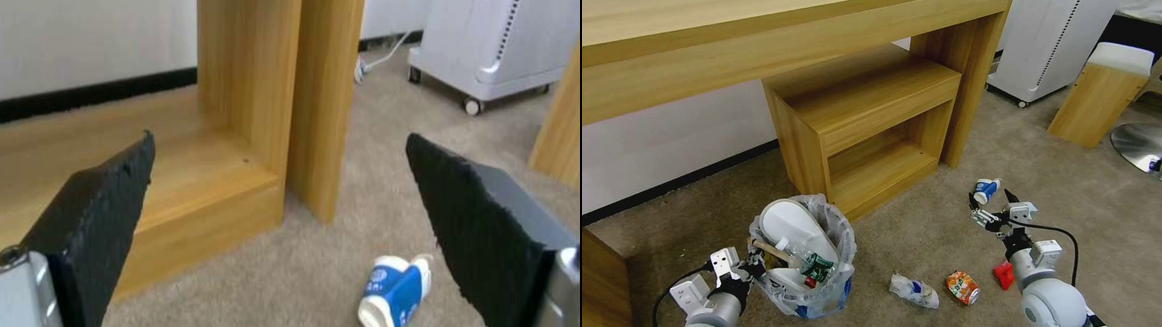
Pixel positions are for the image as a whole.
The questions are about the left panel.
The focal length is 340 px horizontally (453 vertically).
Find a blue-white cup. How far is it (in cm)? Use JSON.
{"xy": [395, 299], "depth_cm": 51.0}
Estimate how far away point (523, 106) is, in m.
1.283
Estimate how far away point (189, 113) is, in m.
0.830
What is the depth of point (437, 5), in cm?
121.9
